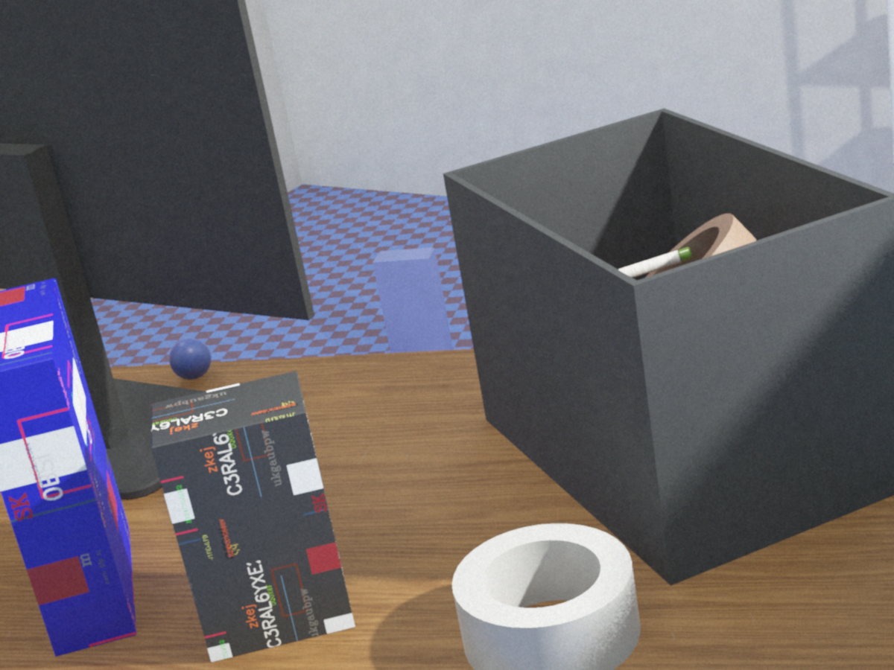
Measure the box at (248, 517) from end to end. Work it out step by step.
Physical size ≈ 17.9 cm
Endpoints: (219, 388), (278, 645)
Size in the image = √((278 - 219)² + (645 - 388)²) = 264 px
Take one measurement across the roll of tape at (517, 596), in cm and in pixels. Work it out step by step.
Physical size ≈ 11.4 cm
Endpoints: (454, 596), (635, 596)
Size in the image = 635 - 454 = 181 px
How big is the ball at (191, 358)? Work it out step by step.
Physical size ≈ 3.9 cm
Endpoints: (169, 358), (211, 358)
Size in the image = 211 - 169 = 42 px
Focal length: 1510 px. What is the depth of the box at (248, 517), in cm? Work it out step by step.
Depth = focal length × physical size / size in the image = 1510 × 17.9 / 264 = 102.4 cm
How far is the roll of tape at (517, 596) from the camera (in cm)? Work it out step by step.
Depth = focal length × physical size / size in the image = 1510 × 11.4 / 181 = 95.1 cm
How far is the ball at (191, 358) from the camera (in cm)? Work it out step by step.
Depth = focal length × physical size / size in the image = 1510 × 3.9 / 42 = 140.2 cm
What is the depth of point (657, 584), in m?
1.011
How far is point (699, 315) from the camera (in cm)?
94.4
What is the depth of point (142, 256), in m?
1.220
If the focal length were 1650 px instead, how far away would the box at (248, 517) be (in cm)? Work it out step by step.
Depth = focal length × physical size / size in the image = 1650 × 17.9 / 264 = 111.9 cm
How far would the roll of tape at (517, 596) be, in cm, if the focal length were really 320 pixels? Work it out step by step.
Depth = focal length × physical size / size in the image = 320 × 11.4 / 181 = 20.2 cm
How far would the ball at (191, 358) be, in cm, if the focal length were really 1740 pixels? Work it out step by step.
Depth = focal length × physical size / size in the image = 1740 × 3.9 / 42 = 161.6 cm
